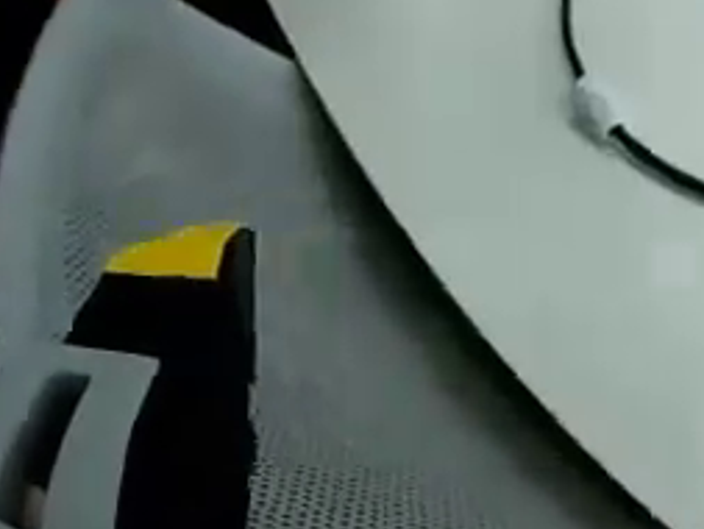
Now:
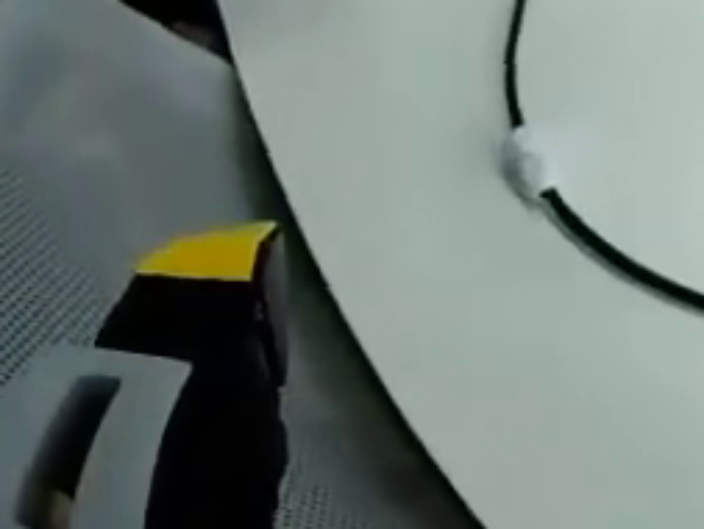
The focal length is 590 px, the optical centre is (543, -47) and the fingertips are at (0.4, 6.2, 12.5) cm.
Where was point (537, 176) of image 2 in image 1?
[604, 115]
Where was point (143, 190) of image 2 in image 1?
[223, 168]
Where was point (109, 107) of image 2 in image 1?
[182, 102]
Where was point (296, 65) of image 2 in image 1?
[359, 56]
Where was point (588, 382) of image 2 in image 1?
[668, 290]
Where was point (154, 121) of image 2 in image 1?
[223, 113]
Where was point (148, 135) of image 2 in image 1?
[219, 126]
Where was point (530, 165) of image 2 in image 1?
[597, 105]
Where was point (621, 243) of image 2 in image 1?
[685, 165]
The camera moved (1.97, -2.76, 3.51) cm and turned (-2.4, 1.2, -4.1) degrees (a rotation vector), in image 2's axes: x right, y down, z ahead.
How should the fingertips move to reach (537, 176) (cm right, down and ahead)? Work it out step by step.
Match in image 1: (604, 115)
Lens distortion: too large to triangulate
Depth ≈ 25.0 cm
Right of the camera ≈ -0.3 cm
Down from the camera ≈ 10.0 cm
From the fingertips = (right, down, depth) - fingertips = (-0.3, 10.0, 25.0) - (0.4, 6.2, 12.5) = (-0.7, 3.8, 12.5) cm
Would the fingertips close on that exact spot? no
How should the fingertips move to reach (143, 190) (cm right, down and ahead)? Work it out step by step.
Match in image 1: (223, 168)
Lens distortion: too large to triangulate
Depth ≈ 21.8 cm
Right of the camera ≈ -19.2 cm
Down from the camera ≈ 11.4 cm
From the fingertips = (right, down, depth) - fingertips = (-19.2, 11.4, 21.8) - (0.4, 6.2, 12.5) = (-19.6, 5.2, 9.3) cm
Would the fingertips close on that exact spot? no
